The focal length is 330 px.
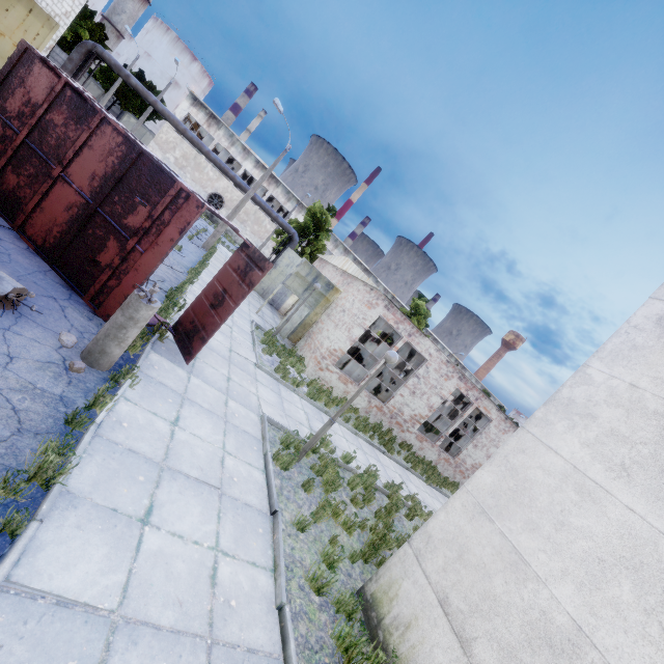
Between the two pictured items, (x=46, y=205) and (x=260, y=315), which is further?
(x=260, y=315)

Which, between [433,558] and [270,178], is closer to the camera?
[433,558]

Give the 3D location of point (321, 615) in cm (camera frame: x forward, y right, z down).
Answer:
(472, -15, 403)

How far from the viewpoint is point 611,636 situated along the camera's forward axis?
11.1 feet

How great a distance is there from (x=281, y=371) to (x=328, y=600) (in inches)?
313

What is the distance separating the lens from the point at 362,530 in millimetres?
7398

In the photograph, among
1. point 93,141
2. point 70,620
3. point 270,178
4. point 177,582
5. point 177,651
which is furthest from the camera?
point 270,178

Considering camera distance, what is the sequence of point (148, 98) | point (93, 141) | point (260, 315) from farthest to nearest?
1. point (148, 98)
2. point (260, 315)
3. point (93, 141)

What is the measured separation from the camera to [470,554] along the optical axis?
4742 mm

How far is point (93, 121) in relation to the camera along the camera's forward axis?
6684 millimetres

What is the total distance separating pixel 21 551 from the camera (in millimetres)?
2799

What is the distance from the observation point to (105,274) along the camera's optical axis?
21.7 ft

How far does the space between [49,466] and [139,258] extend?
426 cm

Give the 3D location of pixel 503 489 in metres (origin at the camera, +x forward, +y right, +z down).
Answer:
(4.95, 2.56, 2.34)

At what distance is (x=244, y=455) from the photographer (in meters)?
6.50

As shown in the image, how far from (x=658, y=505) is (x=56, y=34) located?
93.6 feet

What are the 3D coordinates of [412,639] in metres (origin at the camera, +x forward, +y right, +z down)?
(4.62, 1.12, 4.29)

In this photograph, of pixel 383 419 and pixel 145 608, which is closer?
pixel 145 608

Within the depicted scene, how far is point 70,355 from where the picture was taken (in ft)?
17.3

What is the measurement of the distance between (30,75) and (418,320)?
3195 cm

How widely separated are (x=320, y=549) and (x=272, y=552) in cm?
114

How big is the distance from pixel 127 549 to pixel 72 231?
6.20 m

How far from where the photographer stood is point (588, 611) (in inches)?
141
